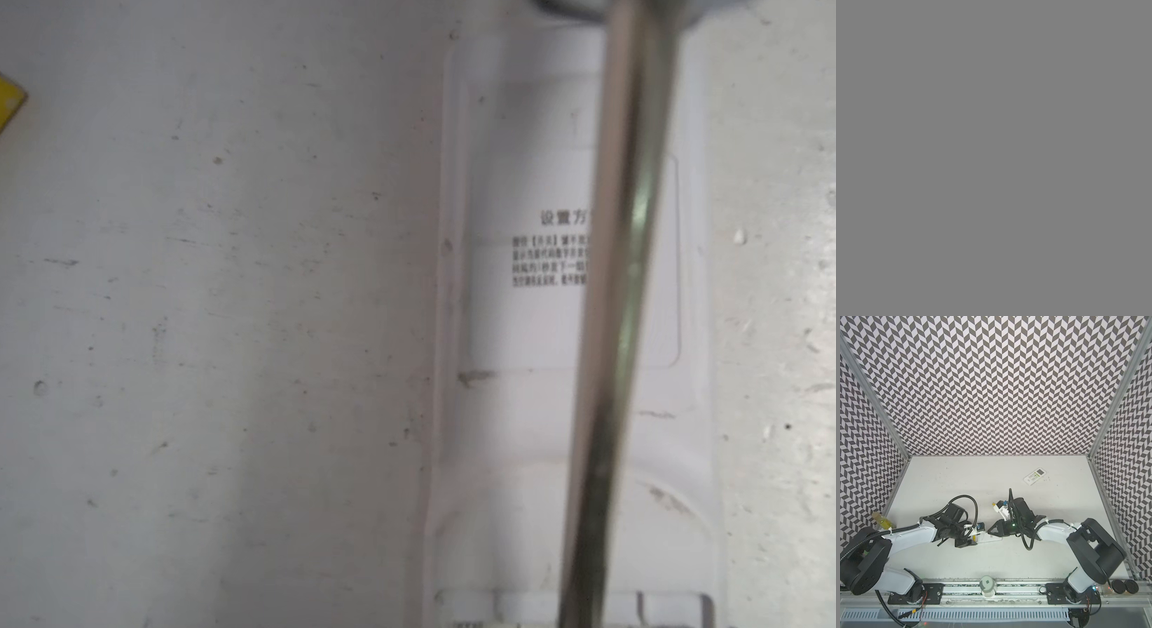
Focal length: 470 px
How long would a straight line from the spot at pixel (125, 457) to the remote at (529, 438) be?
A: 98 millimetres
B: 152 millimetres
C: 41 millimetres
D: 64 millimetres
A

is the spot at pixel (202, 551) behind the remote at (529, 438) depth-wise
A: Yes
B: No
A

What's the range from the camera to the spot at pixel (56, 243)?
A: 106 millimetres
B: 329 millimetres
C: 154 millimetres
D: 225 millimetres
C

